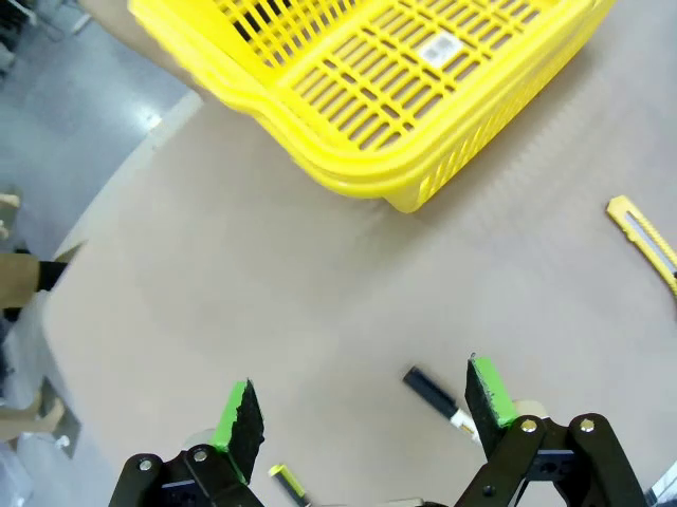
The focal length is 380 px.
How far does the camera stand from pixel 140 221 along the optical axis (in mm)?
381

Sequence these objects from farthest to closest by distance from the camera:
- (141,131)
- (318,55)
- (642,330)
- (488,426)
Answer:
(141,131), (318,55), (642,330), (488,426)

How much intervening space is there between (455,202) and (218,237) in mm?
217

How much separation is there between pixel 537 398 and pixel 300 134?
26.8 centimetres

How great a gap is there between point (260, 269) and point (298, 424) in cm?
14.0

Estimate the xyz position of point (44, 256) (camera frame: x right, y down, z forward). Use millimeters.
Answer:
(-1602, -1, 1678)

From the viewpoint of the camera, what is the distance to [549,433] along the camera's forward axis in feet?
0.28

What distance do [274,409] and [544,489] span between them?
0.25m

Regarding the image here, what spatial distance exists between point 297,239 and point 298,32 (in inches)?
7.84

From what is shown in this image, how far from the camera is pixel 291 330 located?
32.2cm

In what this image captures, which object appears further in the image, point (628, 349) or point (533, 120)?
point (533, 120)

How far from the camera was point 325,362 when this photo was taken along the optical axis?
31.1cm

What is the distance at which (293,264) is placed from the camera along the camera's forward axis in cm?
32.9

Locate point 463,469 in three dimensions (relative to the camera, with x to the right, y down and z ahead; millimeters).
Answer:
(104, 175, 269)

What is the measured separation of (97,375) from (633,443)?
1.826 feet

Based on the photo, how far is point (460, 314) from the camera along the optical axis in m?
0.29

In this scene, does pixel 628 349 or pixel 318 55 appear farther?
pixel 318 55

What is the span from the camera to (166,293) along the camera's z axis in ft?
1.18

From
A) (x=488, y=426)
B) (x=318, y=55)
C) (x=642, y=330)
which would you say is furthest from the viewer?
(x=318, y=55)

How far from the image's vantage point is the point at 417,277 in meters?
0.30

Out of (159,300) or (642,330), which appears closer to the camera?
(642,330)

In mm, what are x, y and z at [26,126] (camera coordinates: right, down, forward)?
(-2243, -944, 2006)

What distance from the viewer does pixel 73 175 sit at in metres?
1.70
